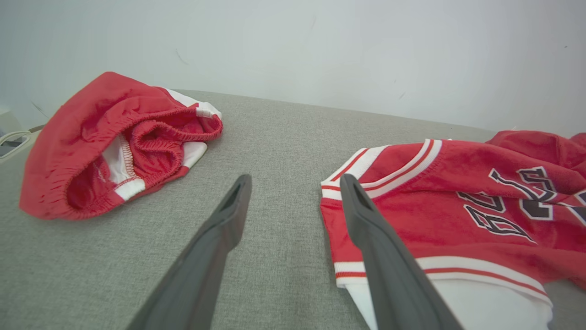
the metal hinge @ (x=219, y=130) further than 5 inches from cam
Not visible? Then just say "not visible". not visible
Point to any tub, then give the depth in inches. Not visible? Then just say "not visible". not visible
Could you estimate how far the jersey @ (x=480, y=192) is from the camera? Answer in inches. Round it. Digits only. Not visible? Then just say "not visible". 8
